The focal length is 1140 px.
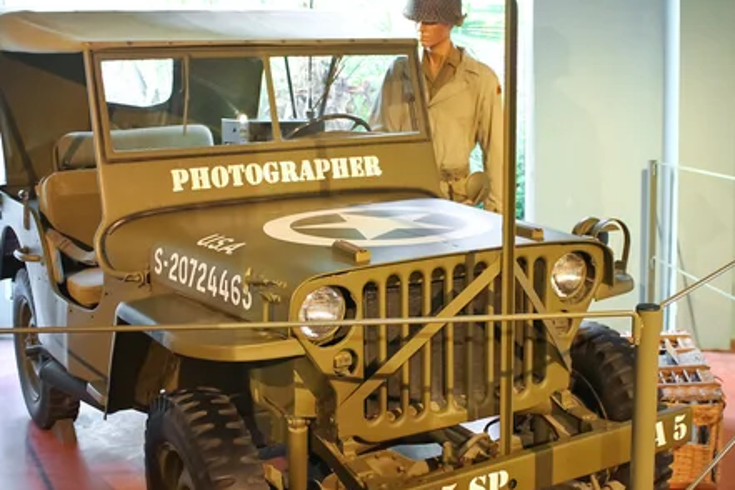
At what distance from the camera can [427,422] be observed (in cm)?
335

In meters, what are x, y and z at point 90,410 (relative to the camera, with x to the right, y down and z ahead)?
(-1.43, 0.86, 5.86)

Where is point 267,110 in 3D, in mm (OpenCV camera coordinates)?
(-375, -503, 4274)

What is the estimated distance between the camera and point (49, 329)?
2748 mm

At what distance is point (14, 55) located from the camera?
5455mm

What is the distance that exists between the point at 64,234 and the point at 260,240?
4.78 ft

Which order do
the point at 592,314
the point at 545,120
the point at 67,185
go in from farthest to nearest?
the point at 545,120 > the point at 67,185 > the point at 592,314

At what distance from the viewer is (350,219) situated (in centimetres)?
382

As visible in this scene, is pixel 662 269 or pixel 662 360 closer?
pixel 662 360

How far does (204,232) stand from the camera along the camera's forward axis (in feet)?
12.8

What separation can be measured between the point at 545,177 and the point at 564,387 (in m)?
3.60

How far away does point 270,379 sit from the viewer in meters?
3.50

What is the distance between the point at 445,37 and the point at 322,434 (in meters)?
2.57

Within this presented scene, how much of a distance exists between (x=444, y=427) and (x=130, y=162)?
1514 mm

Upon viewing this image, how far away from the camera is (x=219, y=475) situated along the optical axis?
3.14m

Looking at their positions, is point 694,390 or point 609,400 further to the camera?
point 694,390

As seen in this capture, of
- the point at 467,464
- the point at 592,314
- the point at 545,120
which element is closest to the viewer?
the point at 592,314

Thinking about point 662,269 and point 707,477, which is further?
point 662,269

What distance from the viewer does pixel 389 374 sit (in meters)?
3.23

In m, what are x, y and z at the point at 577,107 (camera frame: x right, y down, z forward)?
(1.30, -0.85, 7.03)

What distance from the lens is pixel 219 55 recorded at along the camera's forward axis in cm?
419

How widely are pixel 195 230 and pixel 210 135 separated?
547mm

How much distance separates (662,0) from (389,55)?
10.0 ft
